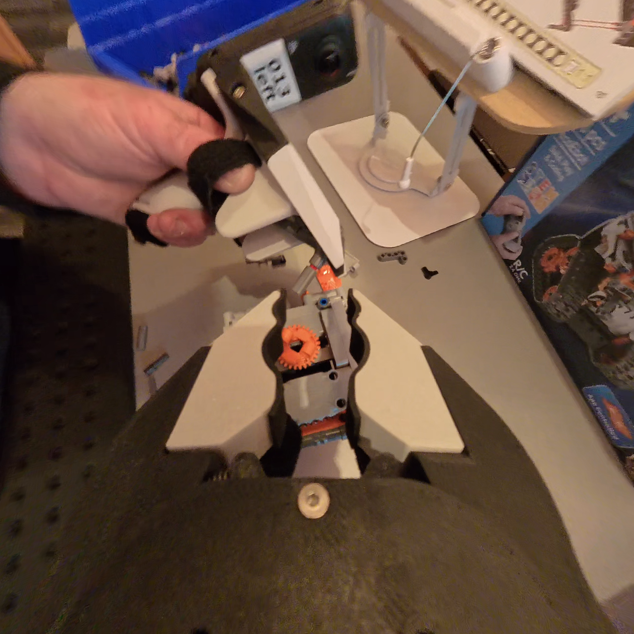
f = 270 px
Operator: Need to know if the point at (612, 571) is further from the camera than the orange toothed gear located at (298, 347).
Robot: Yes
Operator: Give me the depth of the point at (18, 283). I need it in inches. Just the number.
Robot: 10.4
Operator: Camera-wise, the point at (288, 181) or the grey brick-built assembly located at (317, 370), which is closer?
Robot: point at (288, 181)
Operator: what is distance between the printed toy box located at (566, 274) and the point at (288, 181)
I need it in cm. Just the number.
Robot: 27.7
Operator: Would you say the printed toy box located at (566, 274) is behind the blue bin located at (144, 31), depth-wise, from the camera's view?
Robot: No
